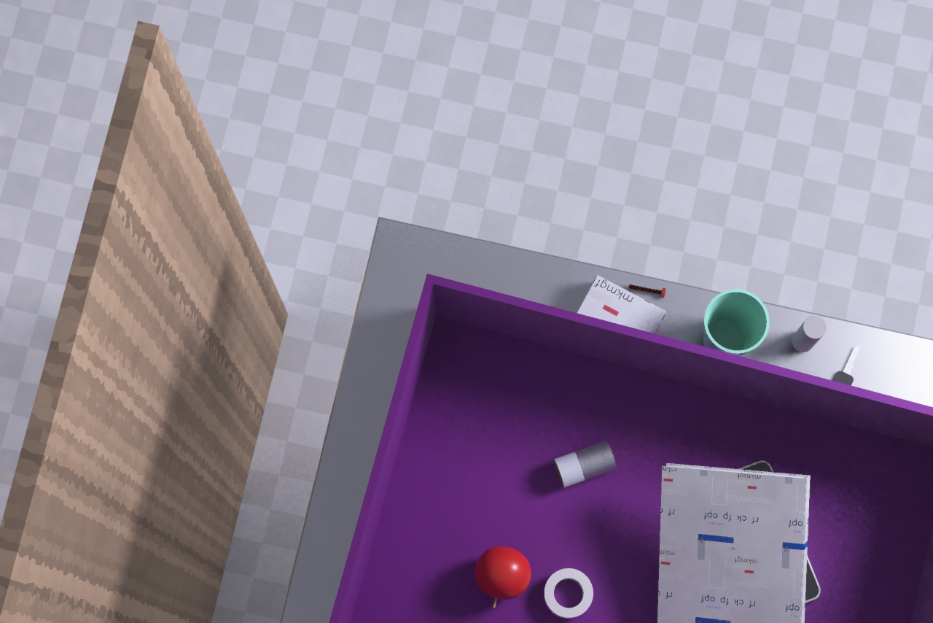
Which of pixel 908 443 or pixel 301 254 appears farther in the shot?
pixel 301 254

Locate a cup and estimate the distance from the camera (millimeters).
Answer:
(735, 322), 2286 millimeters

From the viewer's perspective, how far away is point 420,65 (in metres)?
3.190

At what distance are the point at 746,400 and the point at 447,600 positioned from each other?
394 millimetres

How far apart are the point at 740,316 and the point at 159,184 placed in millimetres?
670

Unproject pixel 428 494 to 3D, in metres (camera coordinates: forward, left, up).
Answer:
(2.251, 0.042, -0.199)

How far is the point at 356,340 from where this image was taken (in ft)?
7.506

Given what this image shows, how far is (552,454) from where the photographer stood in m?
2.259

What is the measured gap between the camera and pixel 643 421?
226.6 cm

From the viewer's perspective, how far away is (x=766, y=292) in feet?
10.227

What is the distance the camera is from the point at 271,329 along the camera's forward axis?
9.743 ft

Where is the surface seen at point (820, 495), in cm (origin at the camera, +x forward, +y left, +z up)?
(224.9, -38.6, -20.1)

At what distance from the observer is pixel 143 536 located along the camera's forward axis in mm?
2316

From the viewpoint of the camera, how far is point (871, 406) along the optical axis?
213.5cm

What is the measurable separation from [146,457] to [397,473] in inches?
10.73

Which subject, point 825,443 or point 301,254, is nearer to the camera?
point 825,443

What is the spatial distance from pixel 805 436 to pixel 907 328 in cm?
90.0
